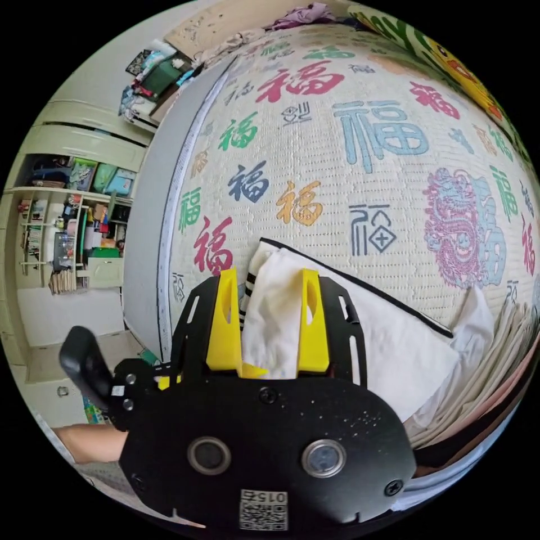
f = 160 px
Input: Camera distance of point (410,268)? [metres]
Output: 0.185m
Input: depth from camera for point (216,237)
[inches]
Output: 13.9in
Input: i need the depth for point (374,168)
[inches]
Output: 7.8in
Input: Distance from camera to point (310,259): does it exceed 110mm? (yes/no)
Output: yes
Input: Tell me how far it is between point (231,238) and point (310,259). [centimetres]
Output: 17.8cm
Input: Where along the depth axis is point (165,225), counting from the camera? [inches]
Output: 18.5in
